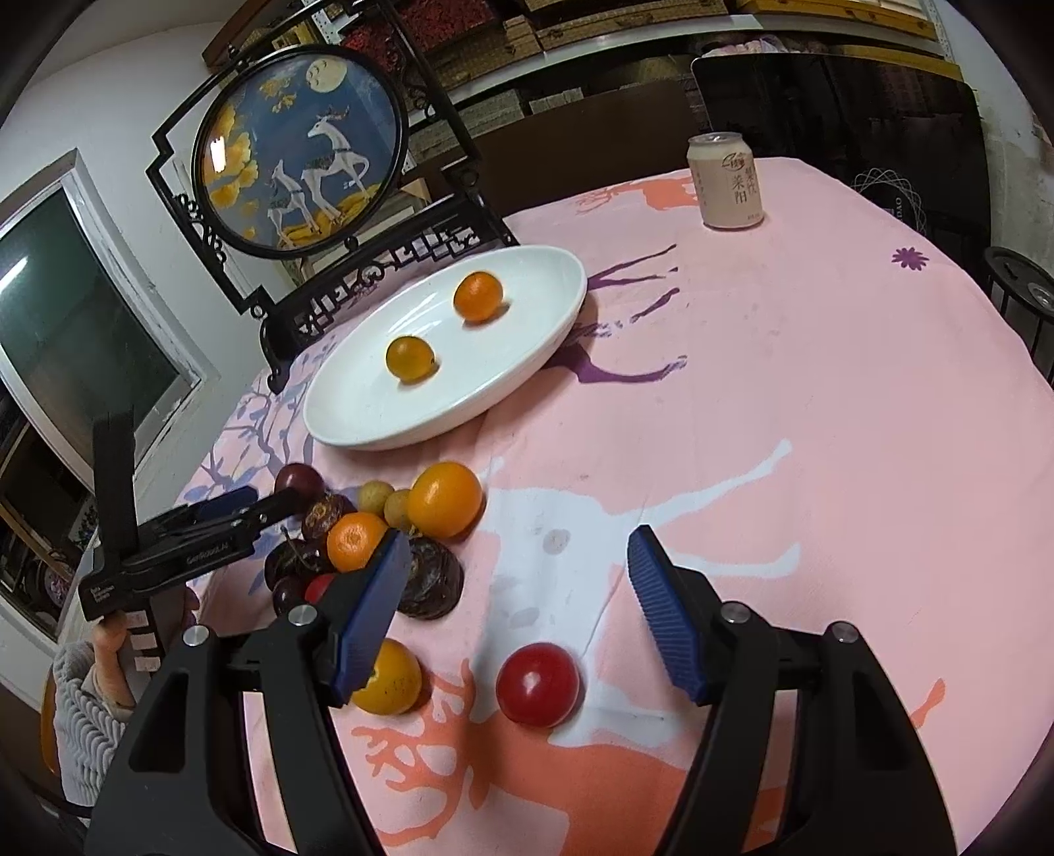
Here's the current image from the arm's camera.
Input: If I put my fingers on the left side of the red tomato located at (539, 685), from the camera's view, are they between the red tomato located at (539, 685) and the round deer painting?
Output: yes
Input: To bring the round deer painting to the middle of the view, should the image content be dragged left or right?
Output: right
Input: If this were one lens of a stereo pair, which would show the smaller disparity between left and right images: the red tomato located at (539, 685) or the round deer painting?
Output: the round deer painting
Input: In 'the round deer painting is ___ the camera than the red tomato located at (539, 685)', which phrase, farther from or closer to, would make the sentence wrong?
Output: closer to
